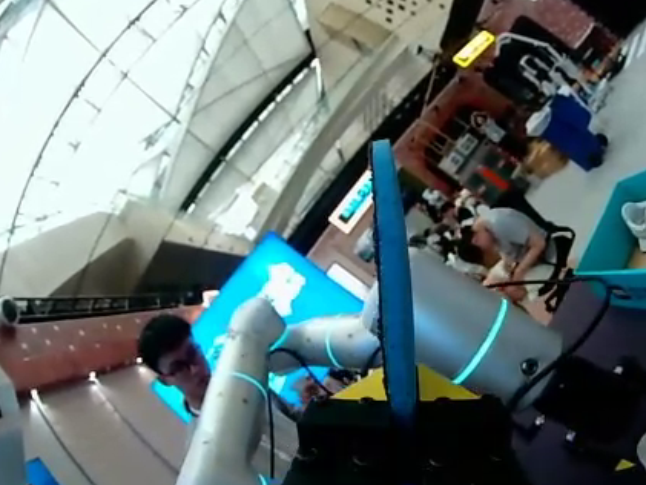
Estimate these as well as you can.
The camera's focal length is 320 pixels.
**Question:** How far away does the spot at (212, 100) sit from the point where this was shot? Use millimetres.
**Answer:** Roughly 4598 millimetres

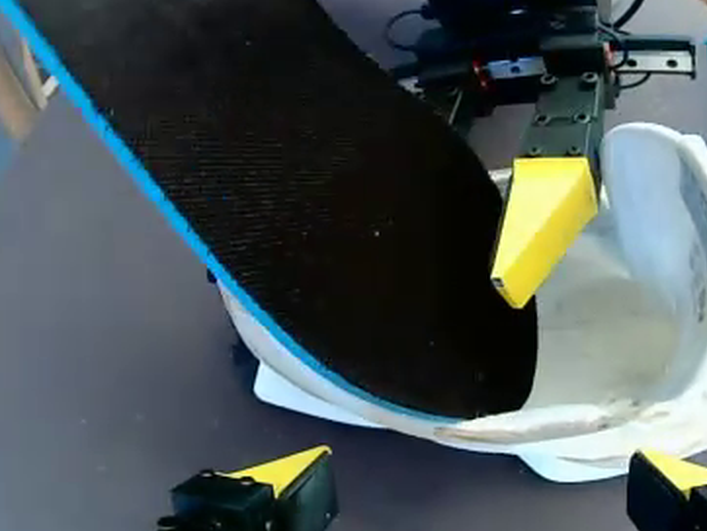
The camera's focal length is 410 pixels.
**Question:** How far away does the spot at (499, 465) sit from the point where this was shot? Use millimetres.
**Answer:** Roughly 183 millimetres

